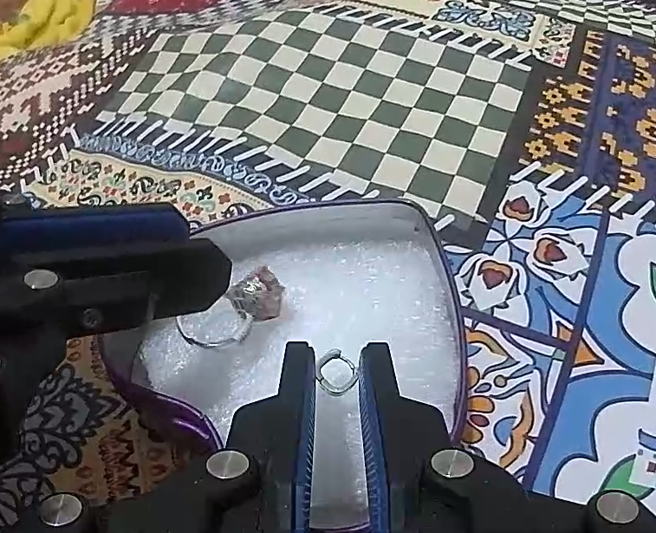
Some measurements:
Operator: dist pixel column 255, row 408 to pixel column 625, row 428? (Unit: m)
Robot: 0.116
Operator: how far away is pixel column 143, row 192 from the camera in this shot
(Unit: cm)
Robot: 22.3
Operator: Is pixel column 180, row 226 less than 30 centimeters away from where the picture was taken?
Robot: yes
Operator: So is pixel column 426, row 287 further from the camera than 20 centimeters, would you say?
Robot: no
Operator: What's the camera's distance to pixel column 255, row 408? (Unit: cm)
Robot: 9.6
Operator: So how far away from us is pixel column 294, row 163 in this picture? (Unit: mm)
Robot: 216
